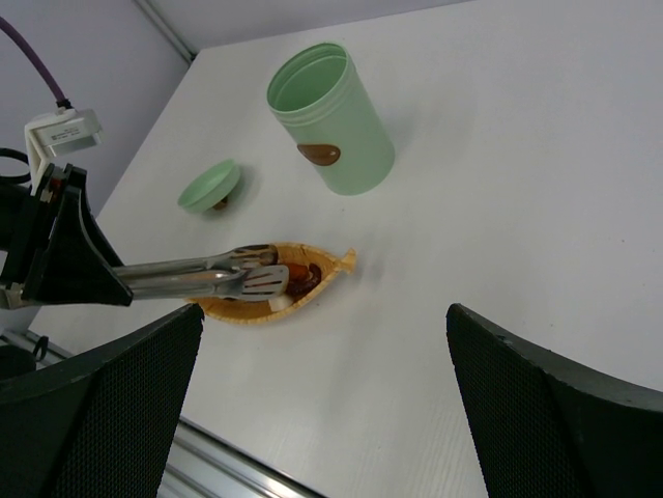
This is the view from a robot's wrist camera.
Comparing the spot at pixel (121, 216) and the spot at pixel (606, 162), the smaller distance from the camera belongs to the spot at pixel (606, 162).
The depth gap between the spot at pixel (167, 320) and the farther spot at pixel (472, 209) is 334 mm.
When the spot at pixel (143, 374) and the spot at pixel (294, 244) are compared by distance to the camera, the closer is the spot at pixel (143, 374).
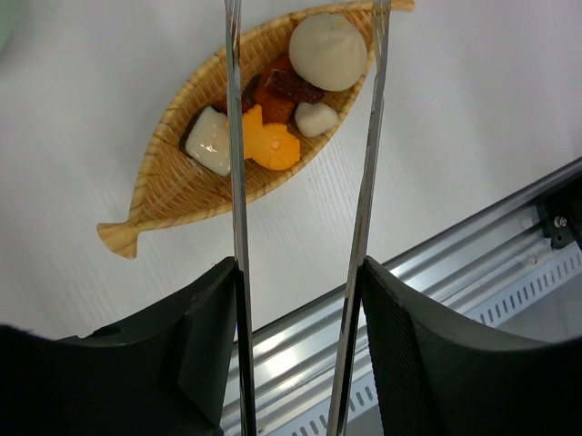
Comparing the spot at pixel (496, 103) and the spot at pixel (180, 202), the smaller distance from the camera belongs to the spot at pixel (180, 202).
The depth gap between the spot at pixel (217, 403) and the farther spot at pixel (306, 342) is 233 mm.
